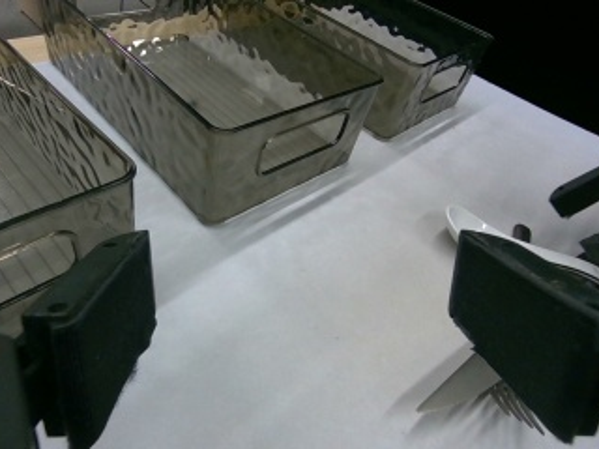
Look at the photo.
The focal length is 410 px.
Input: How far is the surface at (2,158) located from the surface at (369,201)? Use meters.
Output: 0.265 meters
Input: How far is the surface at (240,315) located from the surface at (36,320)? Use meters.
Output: 0.170 meters
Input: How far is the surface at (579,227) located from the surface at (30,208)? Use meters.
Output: 0.423 meters
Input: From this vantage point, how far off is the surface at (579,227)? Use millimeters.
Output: 362 millimeters
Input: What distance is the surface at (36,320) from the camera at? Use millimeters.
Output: 61 millimeters
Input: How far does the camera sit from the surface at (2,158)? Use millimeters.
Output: 262 millimeters
